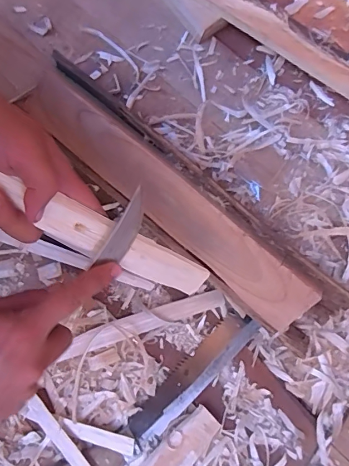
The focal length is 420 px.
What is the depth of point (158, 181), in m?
0.451
